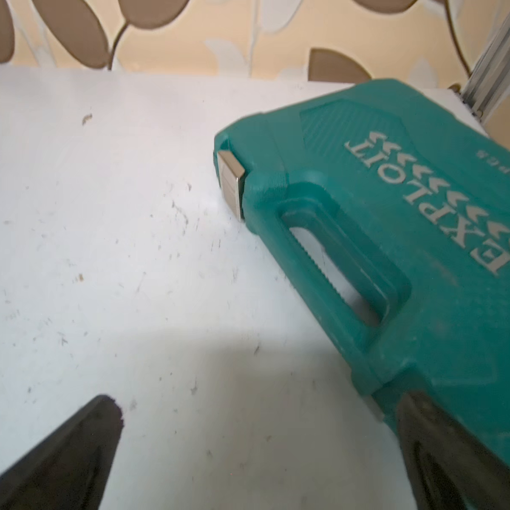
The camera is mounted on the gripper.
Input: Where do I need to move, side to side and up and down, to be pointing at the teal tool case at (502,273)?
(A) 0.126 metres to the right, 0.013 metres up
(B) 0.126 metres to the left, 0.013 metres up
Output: (A) 0.126 metres to the right, 0.013 metres up
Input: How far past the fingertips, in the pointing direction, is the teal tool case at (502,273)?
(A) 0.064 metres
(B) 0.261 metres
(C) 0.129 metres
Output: (A) 0.064 metres
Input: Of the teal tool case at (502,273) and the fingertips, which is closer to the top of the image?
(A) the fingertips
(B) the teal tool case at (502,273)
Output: (B) the teal tool case at (502,273)
